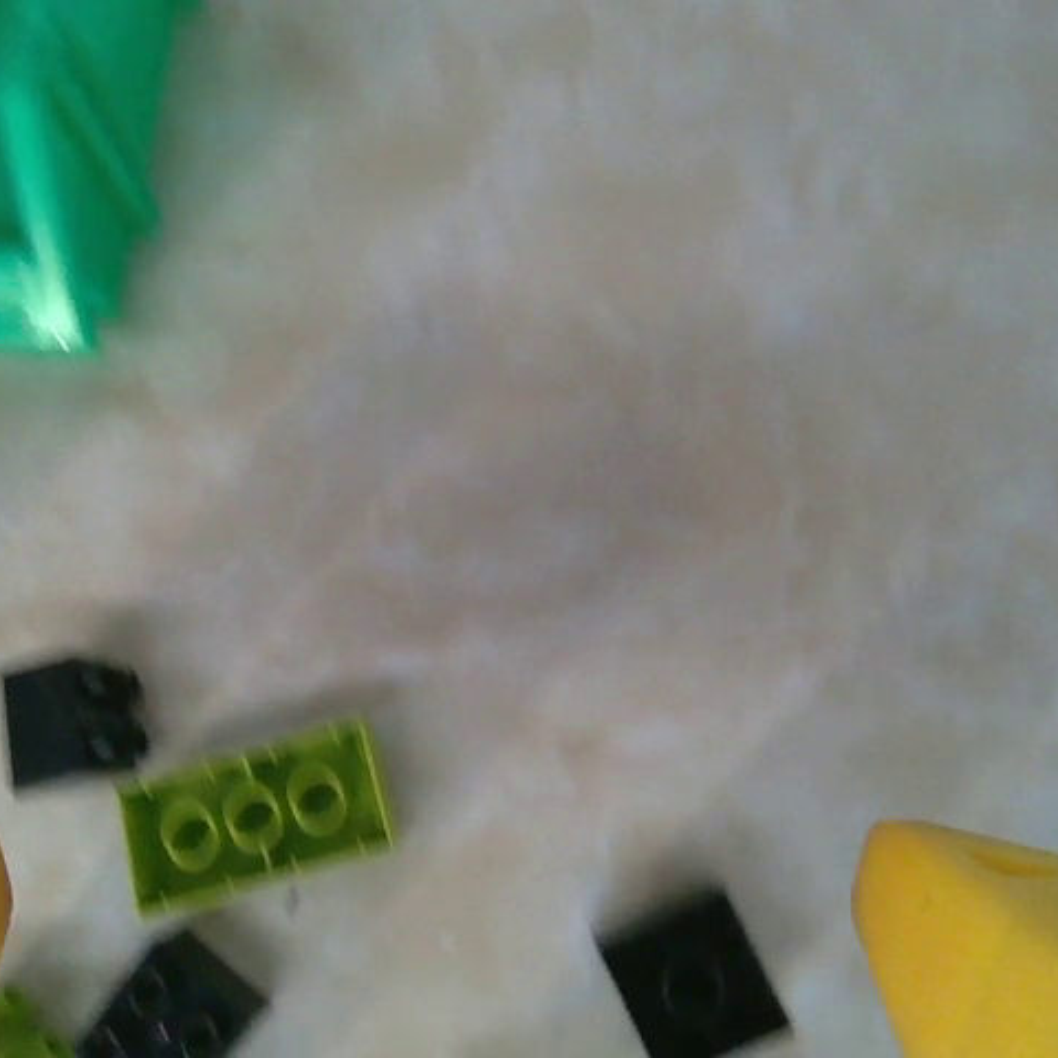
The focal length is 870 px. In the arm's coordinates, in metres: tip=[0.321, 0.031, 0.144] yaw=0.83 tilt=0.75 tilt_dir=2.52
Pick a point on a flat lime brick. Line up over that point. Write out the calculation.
Flat lime brick: pixel (256, 814)
Spot straight below the gripper: (489, 828)
Error right in the image: about -0.056 m
Error up in the image: about 0.003 m
Image right, in the arm's axes = (cos(yaw), sin(yaw)) = (cos(0.83), sin(0.83)) = (0.675, 0.738)
Image up, in the arm's axes = (-sin(yaw), cos(yaw)) = (-0.738, 0.675)
Move = error right * image right + error up * image up = -0.056 * (0.675, 0.738) + 0.003 * (-0.738, 0.675) = (-0.040, -0.039) m
Target = tip + move = (0.321, 0.031) + (-0.040, -0.039) = (0.281, -0.008) m
Length of the move = sqrt((-0.040)^2 + (-0.039)^2) = 0.056 m
Lined up to begin with (within 0.02 m)? 0.056 >= 0.02, so no
